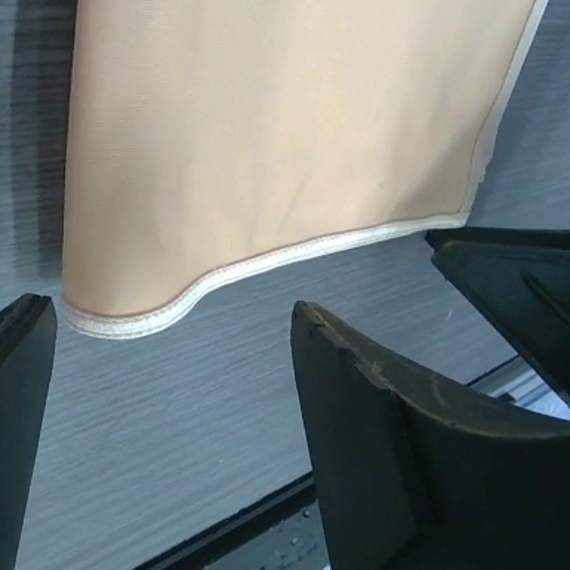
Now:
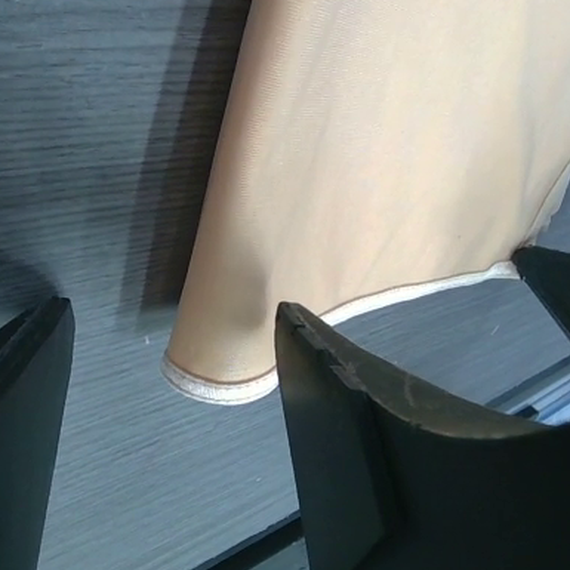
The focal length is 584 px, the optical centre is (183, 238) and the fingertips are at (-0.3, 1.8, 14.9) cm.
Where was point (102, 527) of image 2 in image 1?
[67, 503]
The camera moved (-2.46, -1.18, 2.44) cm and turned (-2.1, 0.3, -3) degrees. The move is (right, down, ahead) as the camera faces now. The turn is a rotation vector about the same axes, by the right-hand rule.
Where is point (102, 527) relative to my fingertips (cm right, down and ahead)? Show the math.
In image 1: (67, 503)
Lens distortion: small
Corrected for the turn = (67, 503) rotated by (2.1, -0.3, 3) degrees = (53, 472)
Disparity in y = 472 - 527 = -55 px
Pixels from centre = 472 - 238 = 234 px
Depth = (focal length × move down - pixels from centre × move ahead) / disparity = (584 × (-1.18) - 234 × 2.44) / (-55) = (-689.12 - 570.96) / (-55) = -1260.08 / (-55) = 22.9 cm
Right of the camera ≈ -3.2 cm
Down from the camera ≈ 11.5 cm
From the fingertips = (right, down, depth) - fingertips = (-3.2, 11.5, 22.9) - (-0.3, 1.8, 14.9) = (-2.9, 9.7, 8.0) cm
Would closing now pinch that exact spot? no
